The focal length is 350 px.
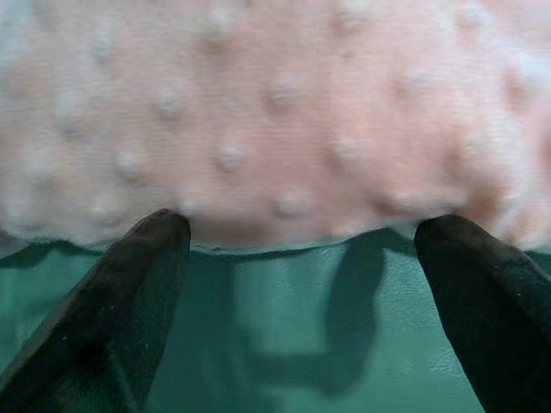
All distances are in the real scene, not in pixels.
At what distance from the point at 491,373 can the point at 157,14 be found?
0.103 m

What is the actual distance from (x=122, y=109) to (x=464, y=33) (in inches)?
3.15

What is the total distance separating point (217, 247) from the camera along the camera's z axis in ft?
0.342

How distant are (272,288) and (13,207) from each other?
91 millimetres

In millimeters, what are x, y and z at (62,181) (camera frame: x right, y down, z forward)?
(-57, -7, 92)

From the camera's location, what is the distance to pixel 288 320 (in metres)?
0.141

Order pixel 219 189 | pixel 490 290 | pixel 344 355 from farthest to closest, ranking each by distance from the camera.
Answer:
pixel 344 355 > pixel 219 189 > pixel 490 290

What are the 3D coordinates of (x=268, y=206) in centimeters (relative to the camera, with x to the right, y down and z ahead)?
(-0.2, 0.0, 8.8)

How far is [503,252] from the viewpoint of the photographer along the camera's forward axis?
71 millimetres

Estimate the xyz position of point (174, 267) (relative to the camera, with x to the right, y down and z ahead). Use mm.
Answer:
(-24, 15, 83)

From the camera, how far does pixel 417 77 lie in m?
0.075

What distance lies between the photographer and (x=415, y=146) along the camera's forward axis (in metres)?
0.078

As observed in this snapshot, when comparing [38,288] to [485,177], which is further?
[38,288]

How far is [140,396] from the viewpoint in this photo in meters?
0.067

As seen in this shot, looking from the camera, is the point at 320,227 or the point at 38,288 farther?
the point at 38,288

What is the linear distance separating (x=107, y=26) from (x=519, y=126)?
9.8 cm

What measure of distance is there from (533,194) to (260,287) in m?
0.097

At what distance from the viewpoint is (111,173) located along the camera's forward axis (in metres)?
0.090

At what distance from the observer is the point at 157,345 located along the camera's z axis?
7.5 centimetres

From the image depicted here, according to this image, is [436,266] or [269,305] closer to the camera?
[436,266]

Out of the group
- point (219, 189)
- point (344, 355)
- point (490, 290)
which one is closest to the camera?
point (490, 290)

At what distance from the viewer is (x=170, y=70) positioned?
3.12 inches

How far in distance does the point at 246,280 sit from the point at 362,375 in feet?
0.196
